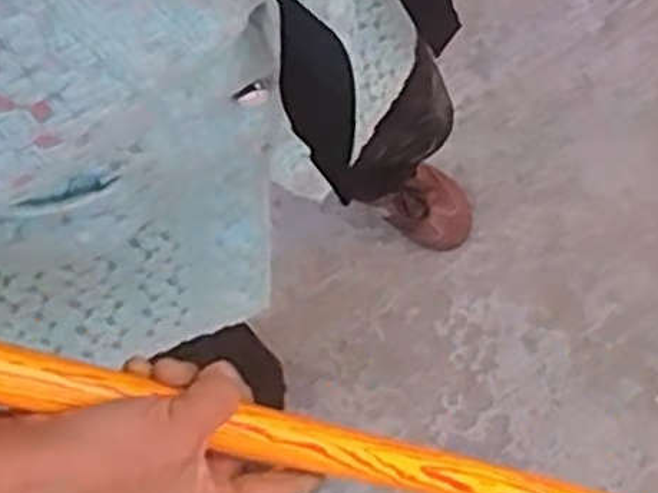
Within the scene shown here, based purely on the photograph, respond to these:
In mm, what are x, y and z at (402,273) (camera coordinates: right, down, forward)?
(101, 32, 1191)

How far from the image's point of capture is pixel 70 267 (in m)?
0.558

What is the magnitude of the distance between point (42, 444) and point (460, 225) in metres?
0.832

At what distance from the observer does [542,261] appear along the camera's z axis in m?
1.169

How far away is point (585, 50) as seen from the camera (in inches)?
48.29

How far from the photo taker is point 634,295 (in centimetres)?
113.1

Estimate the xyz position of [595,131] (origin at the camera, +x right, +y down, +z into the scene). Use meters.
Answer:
(0.367, -0.157, 1.198)

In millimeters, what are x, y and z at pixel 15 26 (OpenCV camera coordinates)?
(-71, -53, 235)

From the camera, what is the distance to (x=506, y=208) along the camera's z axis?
119.4cm

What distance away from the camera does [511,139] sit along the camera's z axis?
122.6 cm

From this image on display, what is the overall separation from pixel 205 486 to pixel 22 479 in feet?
0.241

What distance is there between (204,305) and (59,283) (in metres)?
0.104

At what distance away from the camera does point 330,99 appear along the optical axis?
385 mm

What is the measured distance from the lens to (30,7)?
0.233m

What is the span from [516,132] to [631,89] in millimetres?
171

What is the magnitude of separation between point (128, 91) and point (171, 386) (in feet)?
0.640

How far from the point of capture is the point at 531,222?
1185 mm
